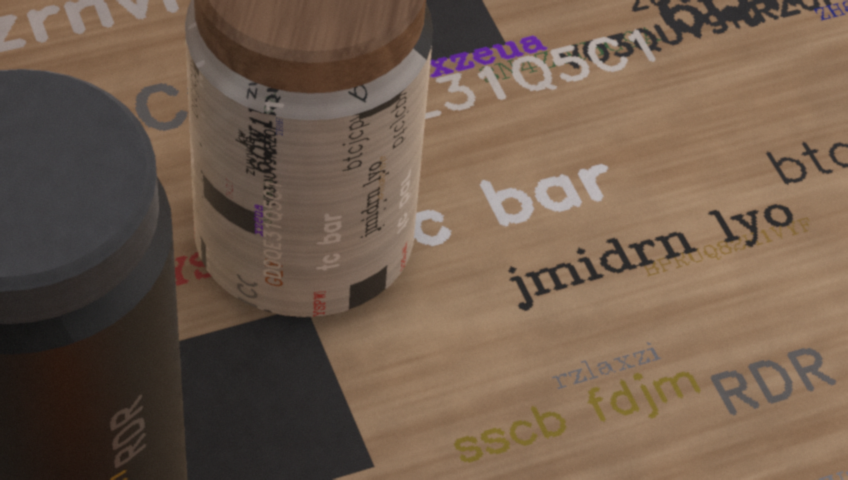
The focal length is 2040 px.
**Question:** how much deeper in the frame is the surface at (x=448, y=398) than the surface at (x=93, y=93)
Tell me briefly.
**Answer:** by 13.3 cm

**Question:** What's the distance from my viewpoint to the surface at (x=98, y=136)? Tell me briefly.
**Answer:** The camera is 42.1 cm from the surface at (x=98, y=136).

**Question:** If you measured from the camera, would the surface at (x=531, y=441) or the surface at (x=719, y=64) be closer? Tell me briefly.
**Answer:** The closer one is the surface at (x=531, y=441).

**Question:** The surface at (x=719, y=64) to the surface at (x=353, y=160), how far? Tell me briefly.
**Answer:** Around 17.2 cm.

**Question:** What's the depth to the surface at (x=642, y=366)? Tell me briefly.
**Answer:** The depth is 57.2 cm.

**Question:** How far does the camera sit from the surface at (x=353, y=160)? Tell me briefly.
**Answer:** Roughly 51.9 cm from the viewpoint.

